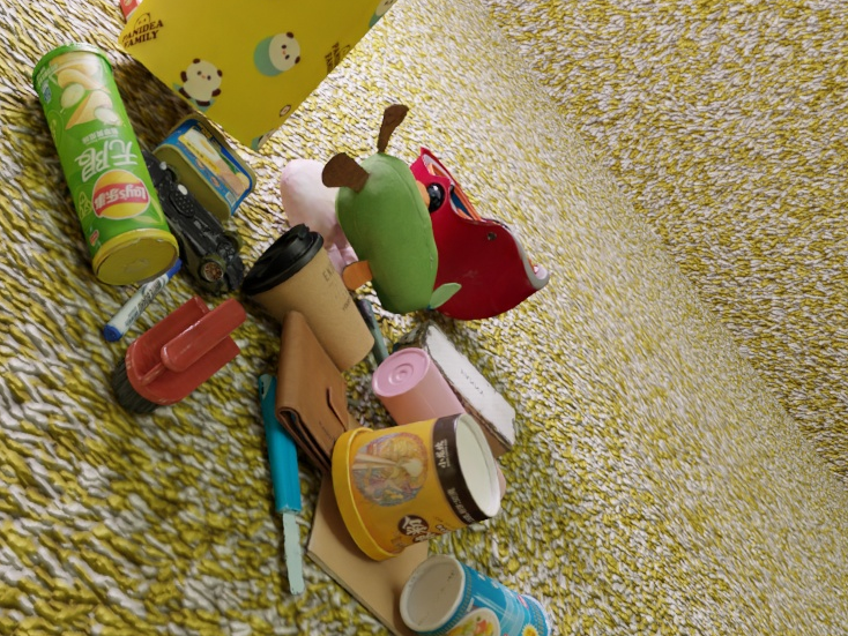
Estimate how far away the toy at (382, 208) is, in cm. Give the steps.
Edges: (384, 110), (443, 304)
True size across the view ≈ 22.8 cm
Size in pixels = √((443 − 384)² + (304 − 110)²) = 203 px
Focal length ≈ 1060 px
Distance = focal length × true size ÷ size in pixels = 1060 × 22.8 ÷ 203 = 119.1 cm
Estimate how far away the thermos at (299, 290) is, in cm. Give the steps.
Edges: (260, 255), (373, 344)
True size across the view ≈ 14.2 cm
Size in pixels = √((373 − 260)² + (344 − 255)²) = 144 px
Distance = focal length × true size ÷ size in pixels = 1060 × 14.2 ÷ 144 = 104.5 cm
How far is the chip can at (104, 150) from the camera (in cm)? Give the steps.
Edges: (63, 45), (141, 283)
True size across the view ≈ 21.3 cm
Size in pixels = √((141 − 63)² + (283 − 45)²) = 250 px
Distance = focal length × true size ÷ size in pixels = 1060 × 21.3 ÷ 250 = 90.3 cm
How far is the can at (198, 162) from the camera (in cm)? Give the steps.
Edges: (172, 130), (243, 201)
True size across the view ≈ 9.8 cm
Size in pixels = √((243 − 172)² + (201 − 130)²) = 100 px
Distance = focal length × true size ÷ size in pixels = 1060 × 9.8 ÷ 100 = 103.9 cm
